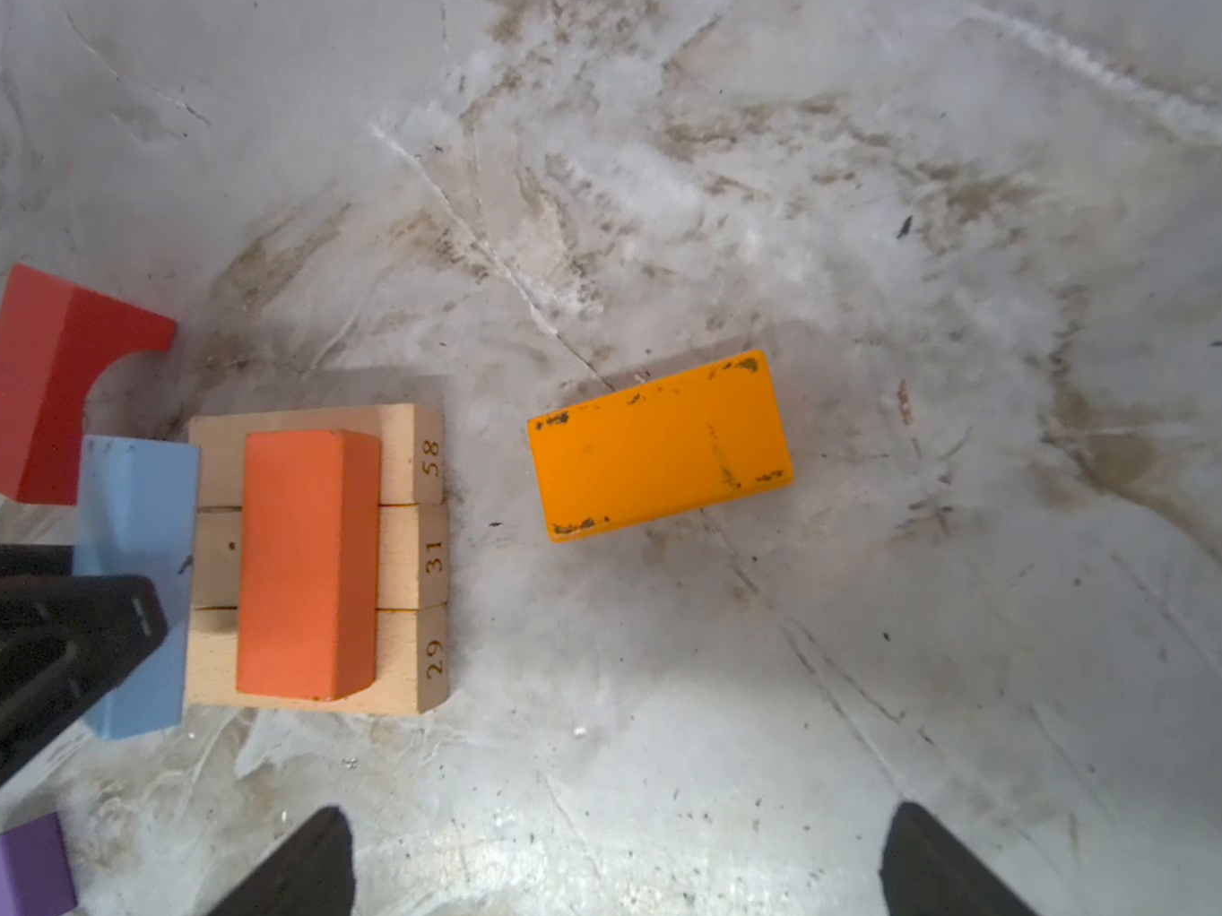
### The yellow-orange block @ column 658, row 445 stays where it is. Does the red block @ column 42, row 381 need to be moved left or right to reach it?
right

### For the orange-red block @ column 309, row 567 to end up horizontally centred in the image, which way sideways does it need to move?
right

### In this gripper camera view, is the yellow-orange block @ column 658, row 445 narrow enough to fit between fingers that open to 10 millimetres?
nope

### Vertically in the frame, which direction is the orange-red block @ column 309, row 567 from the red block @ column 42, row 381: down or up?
down

